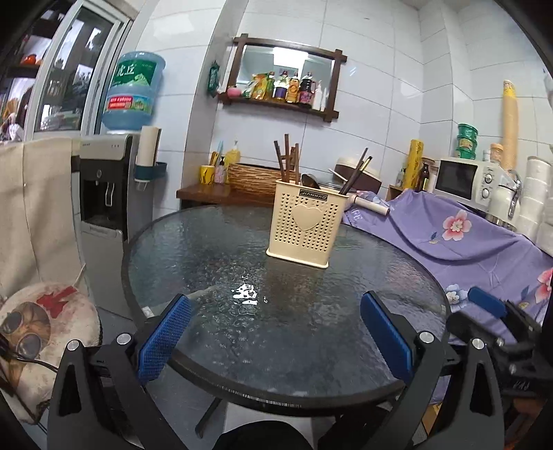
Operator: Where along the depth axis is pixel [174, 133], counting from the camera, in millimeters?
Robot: 876 millimeters.
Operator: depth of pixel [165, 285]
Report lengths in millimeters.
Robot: 284 millimeters.
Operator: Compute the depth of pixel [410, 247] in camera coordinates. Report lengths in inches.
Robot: 31.5 inches.
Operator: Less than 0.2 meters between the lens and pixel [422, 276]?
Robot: Nope.
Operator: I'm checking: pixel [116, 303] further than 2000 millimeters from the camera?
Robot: Nope.
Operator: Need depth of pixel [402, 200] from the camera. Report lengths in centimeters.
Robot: 111.5 centimeters.
